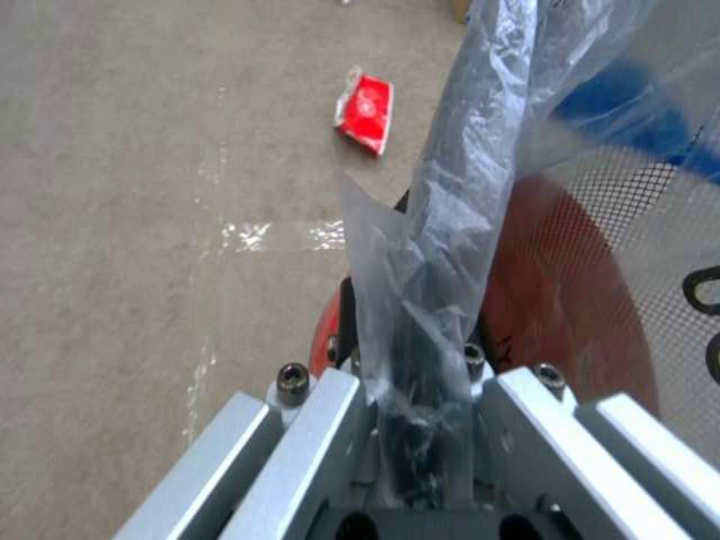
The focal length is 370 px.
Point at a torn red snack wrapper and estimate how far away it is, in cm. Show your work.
Position in the image: (364, 109)
Edge pixels: (338, 99), (390, 120)
Size in the image = √((390 - 338)² + (120 - 99)²) = 56 px
Real size ≈ 10.3 cm
Distance = focal length × real size / size in the image = 370 × 10.3 / 56 = 68.1 cm
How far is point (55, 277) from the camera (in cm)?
50.9
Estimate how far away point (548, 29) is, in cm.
11.3
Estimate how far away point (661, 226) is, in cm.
18.1
